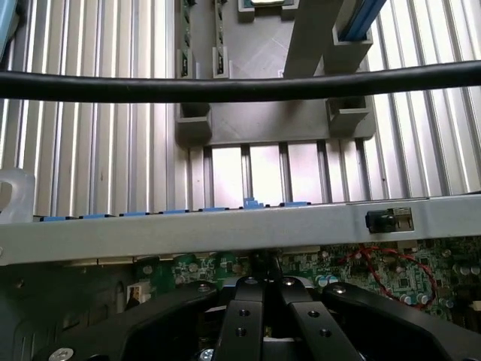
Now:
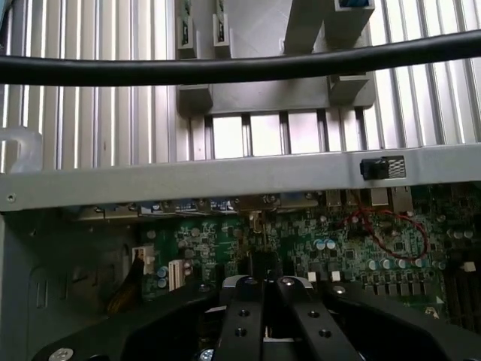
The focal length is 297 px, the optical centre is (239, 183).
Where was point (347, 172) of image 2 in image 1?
[352, 225]
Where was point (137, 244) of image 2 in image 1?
[132, 279]
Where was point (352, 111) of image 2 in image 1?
[353, 142]
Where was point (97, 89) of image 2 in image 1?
[96, 117]
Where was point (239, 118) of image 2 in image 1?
[238, 149]
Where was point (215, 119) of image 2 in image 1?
[214, 150]
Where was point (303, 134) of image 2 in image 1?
[303, 166]
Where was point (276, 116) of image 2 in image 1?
[276, 146]
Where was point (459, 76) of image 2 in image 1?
[458, 106]
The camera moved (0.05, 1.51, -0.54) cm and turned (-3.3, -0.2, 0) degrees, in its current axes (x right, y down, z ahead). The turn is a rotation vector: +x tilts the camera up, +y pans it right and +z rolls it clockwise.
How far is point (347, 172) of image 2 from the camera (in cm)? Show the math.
In image 1: (352, 225)
Lens distortion: small
Corrected for the turn = (352, 225) rotated by (3.3, 0.2, 0) degrees = (352, 208)
Parallax in y = 208 - 172 = 36 px
Pixels from centre = 208 - 183 = 25 px
Depth = (focal length * move down - pixels from centre * move ahead) / parallax = (297 * 1.51 - 25 * (-0.54)) / 36 = (448.47 - (-13.5)) / 36 = 461.97 / 36 = 12.8 cm
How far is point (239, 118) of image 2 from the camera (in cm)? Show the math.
In image 1: (238, 149)
Lens distortion: small
Corrected for the turn = (238, 149) rotated by (3.3, 0.2, 0) degrees = (239, 132)
Parallax in y = 132 - 118 = 14 px
Pixels from centre = 132 - 183 = -51 px
Depth = (focal length * move down - pixels from centre * move ahead) / parallax = (297 * 1.51 - (-51) * (-0.54)) / 14 = (448.47 - 27.54) / 14 = 420.93 / 14 = 30.1 cm
